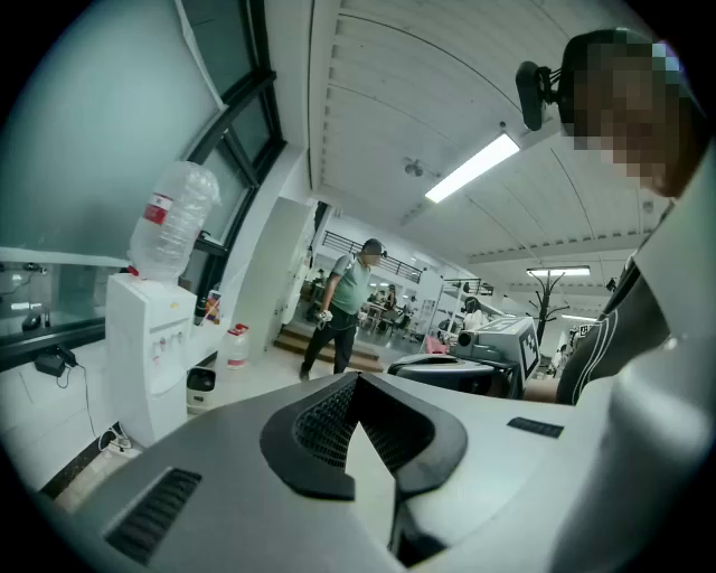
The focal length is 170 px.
[request] Give me the range from the camera to the surface at (208, 362). (in metres)
[reply] 1.20 m
[request] I'd like the distance from the camera to the surface at (501, 345). (in metres)
[reply] 0.14 m
[request] depth from camera for the surface at (427, 169)
(in metres)
[reply] 1.87 m
